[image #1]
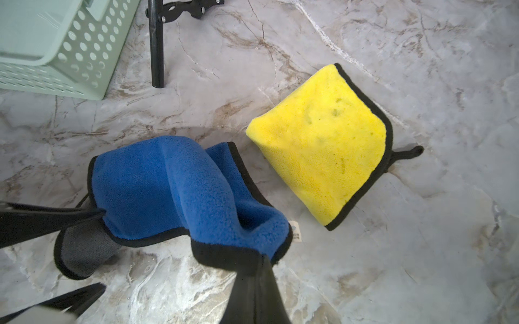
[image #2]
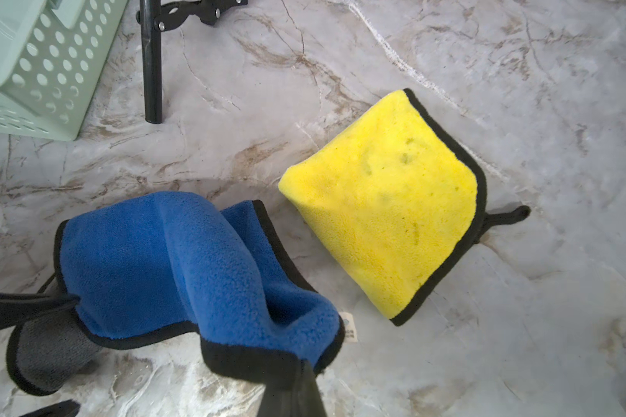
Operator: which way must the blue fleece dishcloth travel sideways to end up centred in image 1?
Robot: right
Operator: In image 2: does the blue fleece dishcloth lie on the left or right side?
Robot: left
